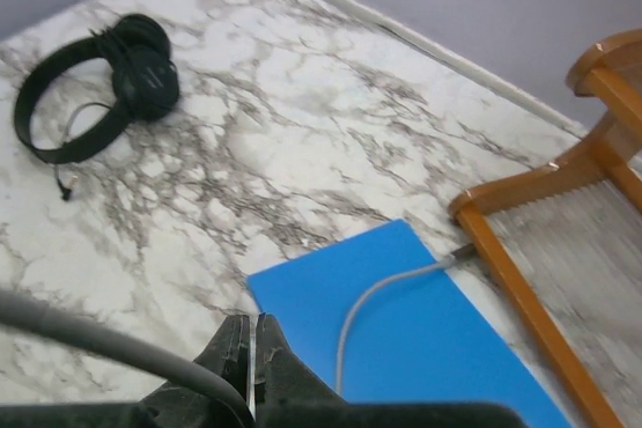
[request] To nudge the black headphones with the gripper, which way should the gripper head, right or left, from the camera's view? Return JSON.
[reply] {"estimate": "left"}
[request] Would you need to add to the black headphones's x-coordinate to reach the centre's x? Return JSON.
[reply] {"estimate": "yes"}
